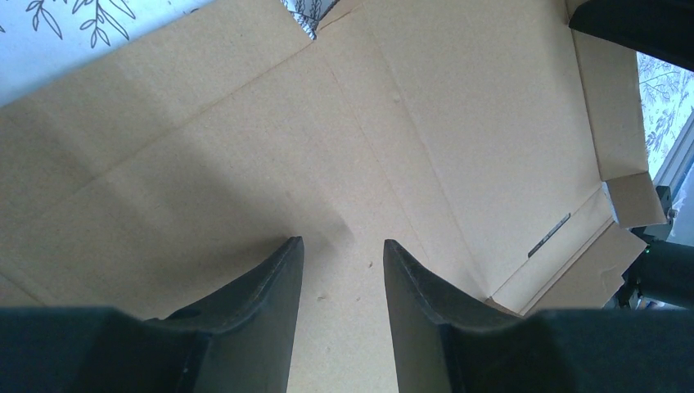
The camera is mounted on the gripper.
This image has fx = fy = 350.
depth at the point at (x=60, y=361) - 30 mm
line length the point at (x=43, y=155) to the point at (x=462, y=265) - 206 mm
farther object (the point at (x=191, y=300) | the point at (x=84, y=114)) - the point at (x=191, y=300)
more remote of the point at (x=462, y=265) and the point at (x=624, y=243) - the point at (x=624, y=243)
the point at (x=131, y=201) / the point at (x=60, y=361) distance - 100 mm
range the point at (x=624, y=243) to the point at (x=84, y=114) - 385 mm
the point at (x=43, y=155) camera depth - 103 mm
